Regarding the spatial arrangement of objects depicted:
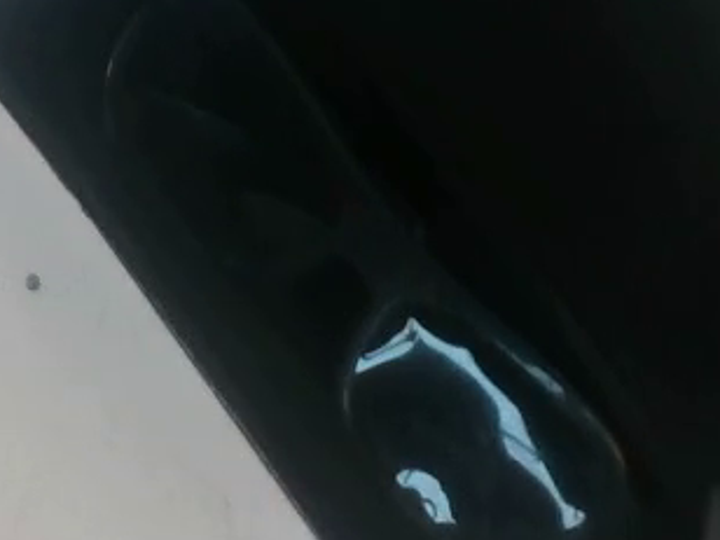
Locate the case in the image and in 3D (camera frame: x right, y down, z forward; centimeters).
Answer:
[709, 38], at (6.3, -4.2, 26.5)

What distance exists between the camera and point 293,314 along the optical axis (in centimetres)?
26.8

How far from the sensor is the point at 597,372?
10.47 inches

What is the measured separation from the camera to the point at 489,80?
0.879ft

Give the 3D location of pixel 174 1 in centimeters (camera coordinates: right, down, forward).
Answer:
(-3.5, -5.1, 27.0)

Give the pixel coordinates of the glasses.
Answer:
(358,295)

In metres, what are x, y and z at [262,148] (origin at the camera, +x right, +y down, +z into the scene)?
(-0.018, -0.023, 0.269)

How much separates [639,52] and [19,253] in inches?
5.28

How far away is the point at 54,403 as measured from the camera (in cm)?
30.0

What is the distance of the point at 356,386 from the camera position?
267 millimetres

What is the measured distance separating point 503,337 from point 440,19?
61 mm

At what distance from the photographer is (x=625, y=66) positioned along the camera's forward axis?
26.6 cm

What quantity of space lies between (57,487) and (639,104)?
0.143m

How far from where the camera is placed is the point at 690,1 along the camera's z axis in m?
0.266

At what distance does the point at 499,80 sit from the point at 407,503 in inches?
3.19

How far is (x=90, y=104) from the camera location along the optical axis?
0.268 metres
